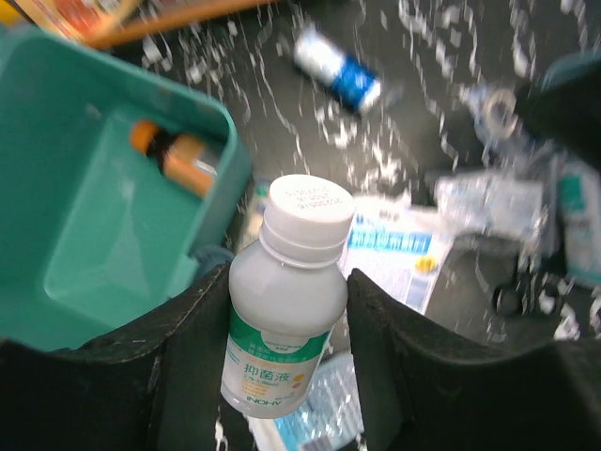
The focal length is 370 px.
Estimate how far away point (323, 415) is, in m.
0.33
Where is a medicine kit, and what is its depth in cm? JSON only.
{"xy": [89, 254], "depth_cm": 34.7}
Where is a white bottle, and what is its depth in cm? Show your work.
Position in the image: (282, 310)
Edges: (229, 292), (345, 302)
Size in pixels = √((345 − 229)² + (302 − 292)²) = 116 px
Actual size ≈ 4.1 cm
Depth = focal length × actual size / size in pixels = 370 × 4.1 / 116 = 13.1 cm
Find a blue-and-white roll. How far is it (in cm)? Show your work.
Position in the image: (333, 73)
Edges: (296, 41), (375, 102)
Size in pixels = √((375 − 296)² + (102 − 41)²) = 100 px
Actual size ≈ 8.6 cm
Depth = focal length × actual size / size in pixels = 370 × 8.6 / 100 = 31.8 cm
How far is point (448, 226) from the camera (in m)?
0.32
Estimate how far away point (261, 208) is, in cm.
32.4
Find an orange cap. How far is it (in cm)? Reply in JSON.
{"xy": [145, 136], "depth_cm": 31.0}
